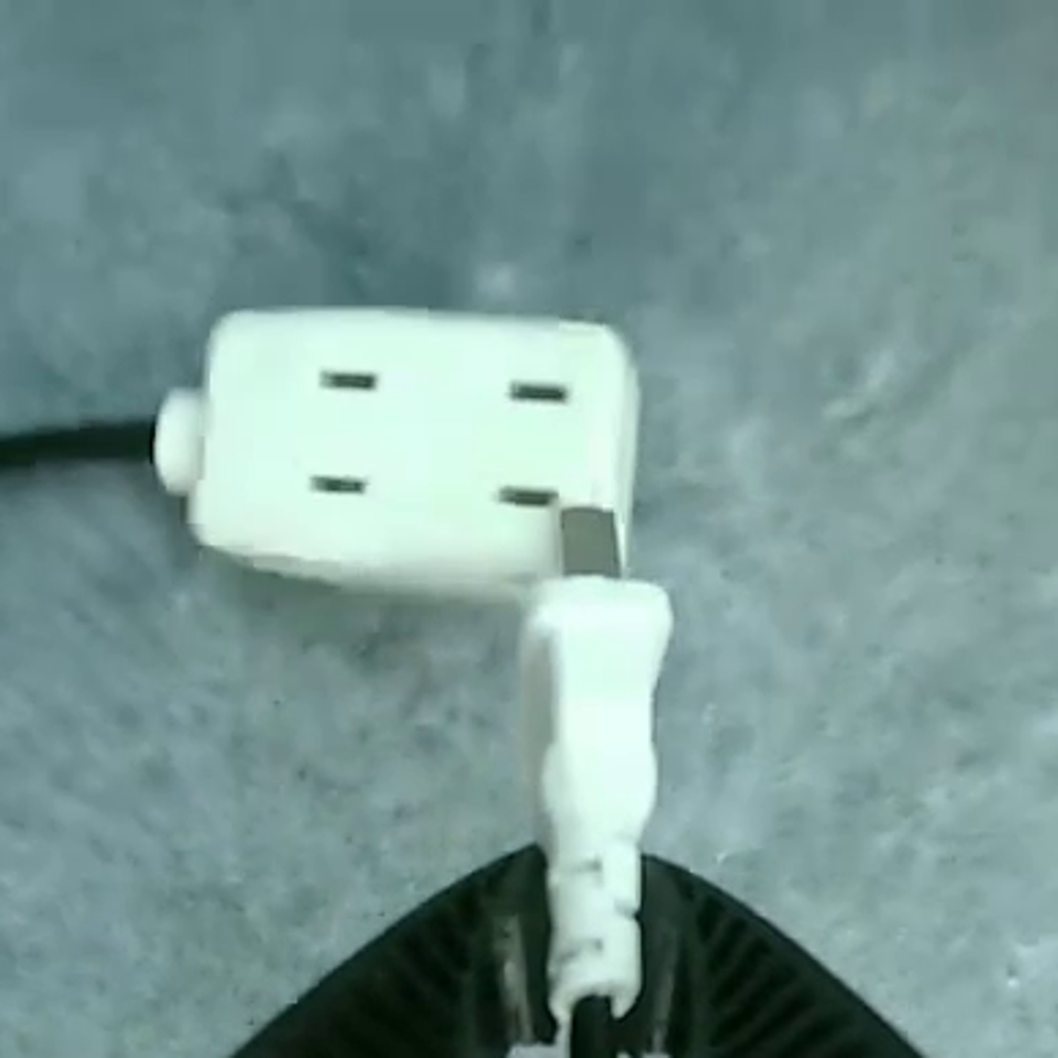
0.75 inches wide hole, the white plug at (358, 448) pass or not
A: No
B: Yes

A

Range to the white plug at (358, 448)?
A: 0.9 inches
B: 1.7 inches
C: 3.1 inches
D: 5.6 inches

D

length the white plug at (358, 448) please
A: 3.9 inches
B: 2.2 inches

B

